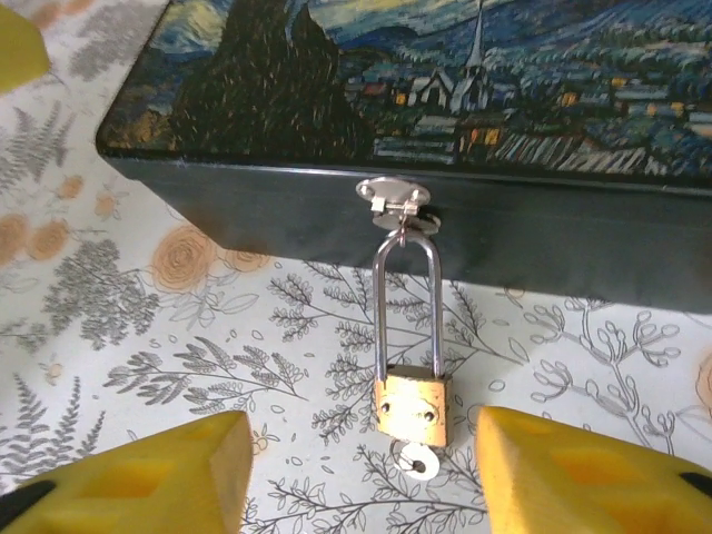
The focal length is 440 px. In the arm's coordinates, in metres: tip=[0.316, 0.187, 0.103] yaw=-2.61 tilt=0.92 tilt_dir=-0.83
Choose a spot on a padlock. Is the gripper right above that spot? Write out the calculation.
Padlock: pixel (411, 408)
Going straight down, the gripper lands at: (423, 452)
Error right in the picture ≈ -0.001 m
Error up in the picture ≈ 0.014 m
Picture right, in the arm's axes = (cos(yaw), sin(yaw)) = (cos(-2.61), sin(-2.61)) = (-0.862, -0.507)
Picture up, in the arm's axes = (-sin(yaw), cos(yaw)) = (0.507, -0.862)
Move = error right × picture right + error up × picture up = -0.001 × (-0.862, -0.507) + 0.014 × (0.507, -0.862) = (0.008, -0.012) m
New position = tip + move = (0.316, 0.187) + (0.008, -0.012) = (0.324, 0.175) m
Length of the move = √(0.008² + (-0.012)²) = 0.014 m
Lined up (within 0.02 m)? 0.014 < 0.02, so yes
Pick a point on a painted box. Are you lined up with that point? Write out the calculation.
Painted box: pixel (467, 67)
Going straight down, the gripper lands at: (423, 452)
Error right in the picture ≈ 0.034 m
Error up in the picture ≈ 0.104 m
Picture right, in the arm's axes = (cos(yaw), sin(yaw)) = (cos(-2.61), sin(-2.61)) = (-0.862, -0.507)
Picture up, in the arm's axes = (-sin(yaw), cos(yaw)) = (0.507, -0.862)
Move = error right × picture right + error up × picture up = 0.034 × (-0.862, -0.507) + 0.104 × (0.507, -0.862) = (0.023, -0.107) m
New position = tip + move = (0.316, 0.187) + (0.023, -0.107) = (0.339, 0.080) m
Length of the move = √(0.023² + (-0.107)²) = 0.109 m
Lined up (within 0.02 m)? 0.109 ≥ 0.02, so no
